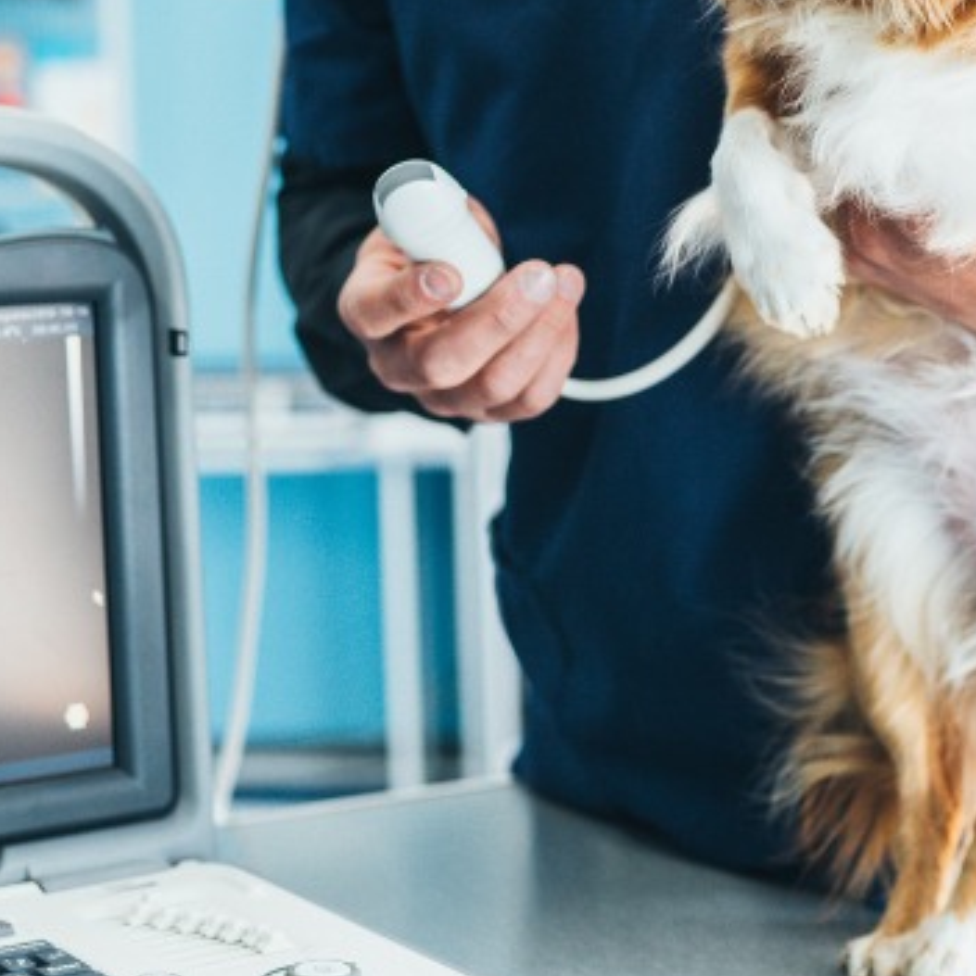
Input: What is the distance between the camera and the ultrasound probe? Answer in millimetres. A rough figure will do.
Output: Approx. 1162 millimeters.
